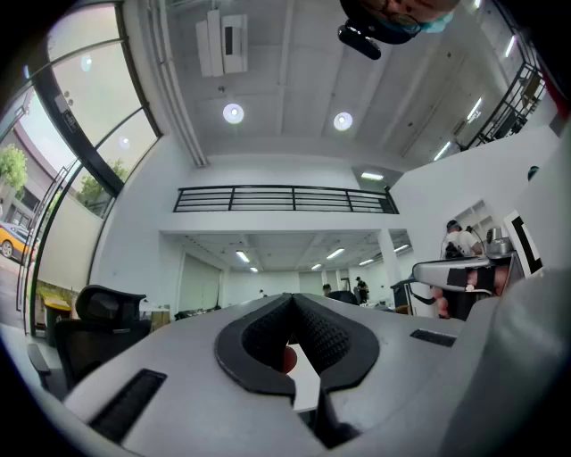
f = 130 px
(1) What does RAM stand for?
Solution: Random-access memory
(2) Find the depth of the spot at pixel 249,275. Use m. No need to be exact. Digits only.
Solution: 6.6
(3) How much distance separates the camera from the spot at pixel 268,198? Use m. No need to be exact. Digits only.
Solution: 3.2
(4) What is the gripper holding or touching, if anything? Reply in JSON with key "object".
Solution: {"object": null}
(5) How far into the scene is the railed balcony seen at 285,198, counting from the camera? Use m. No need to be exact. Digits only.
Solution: 3.2
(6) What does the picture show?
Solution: A fisheye view past a black-fingered gripper into a bright white room with a railed balcony, office chairs, tall windows on the left and a few people.
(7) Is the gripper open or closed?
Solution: Partly open, with the tips together
